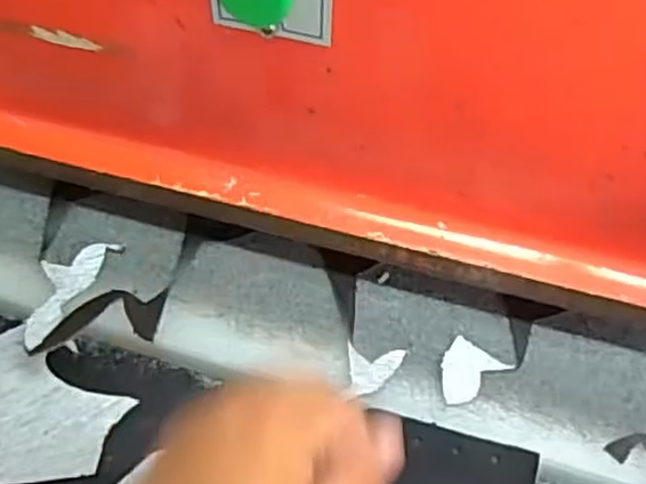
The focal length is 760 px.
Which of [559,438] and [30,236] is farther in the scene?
[30,236]

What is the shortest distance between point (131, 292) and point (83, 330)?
38mm

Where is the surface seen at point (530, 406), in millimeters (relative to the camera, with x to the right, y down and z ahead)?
(124, 98, 466)

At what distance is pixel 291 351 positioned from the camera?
1.570 ft

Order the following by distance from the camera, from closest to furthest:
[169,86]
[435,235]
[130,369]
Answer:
[435,235] < [130,369] < [169,86]

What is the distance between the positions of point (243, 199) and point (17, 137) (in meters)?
0.164

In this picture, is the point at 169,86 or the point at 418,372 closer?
the point at 418,372

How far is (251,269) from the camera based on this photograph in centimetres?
50.8

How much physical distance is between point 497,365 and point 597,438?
69 mm

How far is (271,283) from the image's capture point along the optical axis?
0.504 m

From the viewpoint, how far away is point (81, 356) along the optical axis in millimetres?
507

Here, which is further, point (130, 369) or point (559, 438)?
point (130, 369)

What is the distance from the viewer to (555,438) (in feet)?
1.496

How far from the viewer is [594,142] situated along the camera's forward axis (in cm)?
38.5

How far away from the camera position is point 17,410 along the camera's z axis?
0.483 metres

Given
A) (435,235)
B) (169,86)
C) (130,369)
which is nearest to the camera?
(435,235)

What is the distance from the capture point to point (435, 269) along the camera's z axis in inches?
18.23

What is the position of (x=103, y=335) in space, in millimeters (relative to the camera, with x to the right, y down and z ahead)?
(-140, 59, 482)

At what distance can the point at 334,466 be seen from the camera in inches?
12.08

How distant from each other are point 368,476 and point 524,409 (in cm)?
18.1

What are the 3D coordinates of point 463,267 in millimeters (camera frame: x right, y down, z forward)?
(84, 15, 461)

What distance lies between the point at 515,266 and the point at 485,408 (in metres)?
0.087

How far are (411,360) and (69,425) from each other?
22.0 cm
